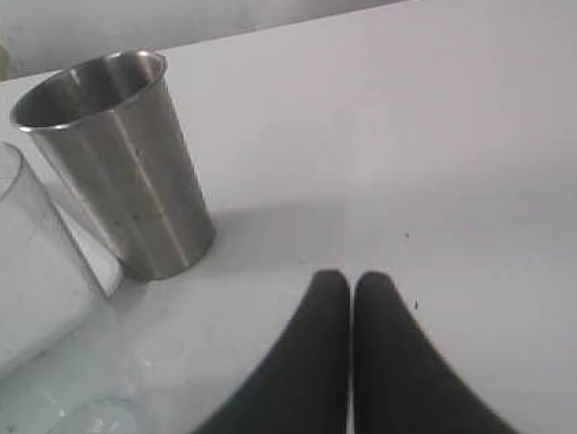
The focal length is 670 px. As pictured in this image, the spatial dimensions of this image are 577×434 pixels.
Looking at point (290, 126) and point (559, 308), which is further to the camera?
point (290, 126)

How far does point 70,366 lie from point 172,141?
0.164 metres

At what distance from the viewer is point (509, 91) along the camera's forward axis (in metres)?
0.548

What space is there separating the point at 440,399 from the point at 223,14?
2.839ft

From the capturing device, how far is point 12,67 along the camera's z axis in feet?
3.297

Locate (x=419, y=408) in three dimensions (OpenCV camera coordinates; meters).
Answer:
(0.014, 0.021, 0.076)

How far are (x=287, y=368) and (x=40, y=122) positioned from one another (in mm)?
373

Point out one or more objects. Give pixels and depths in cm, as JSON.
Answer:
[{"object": "tumbler", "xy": [125, 169], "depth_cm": 41.4}]

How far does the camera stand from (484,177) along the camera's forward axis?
461mm

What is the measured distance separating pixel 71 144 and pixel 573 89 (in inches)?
14.90

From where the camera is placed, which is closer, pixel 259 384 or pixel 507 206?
pixel 259 384

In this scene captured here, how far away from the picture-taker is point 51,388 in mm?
295

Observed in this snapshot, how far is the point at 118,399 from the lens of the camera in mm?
343

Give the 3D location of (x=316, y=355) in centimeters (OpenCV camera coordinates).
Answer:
(0.4, 1.8, 9.0)

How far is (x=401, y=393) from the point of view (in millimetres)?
80

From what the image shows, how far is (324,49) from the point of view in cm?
73.8

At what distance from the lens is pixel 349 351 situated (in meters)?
0.090

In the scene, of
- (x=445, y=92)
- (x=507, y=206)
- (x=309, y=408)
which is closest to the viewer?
(x=309, y=408)
